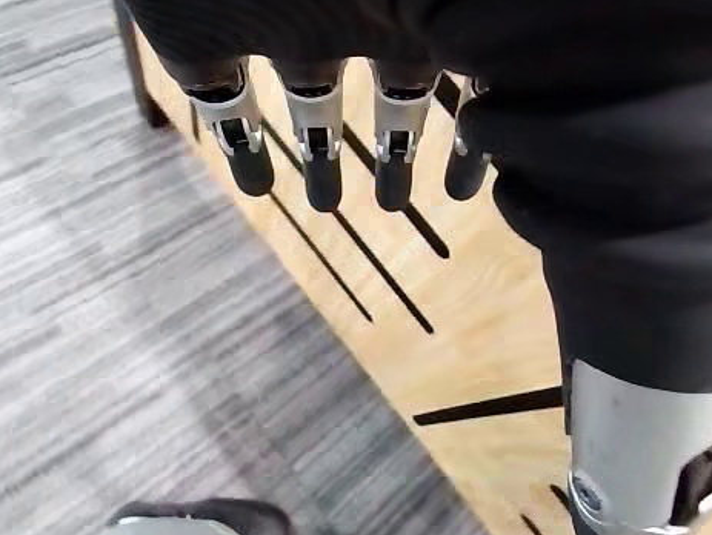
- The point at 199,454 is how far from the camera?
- 22.0 inches.
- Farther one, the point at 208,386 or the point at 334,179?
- The point at 208,386.
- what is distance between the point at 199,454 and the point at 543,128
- 23.6 inches.
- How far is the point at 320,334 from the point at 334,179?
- 19.3 inches.
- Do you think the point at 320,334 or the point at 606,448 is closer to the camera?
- The point at 606,448.
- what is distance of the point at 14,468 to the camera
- 20.4 inches.
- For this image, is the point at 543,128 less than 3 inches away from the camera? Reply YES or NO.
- YES.
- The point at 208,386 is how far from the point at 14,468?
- 8.8 inches.
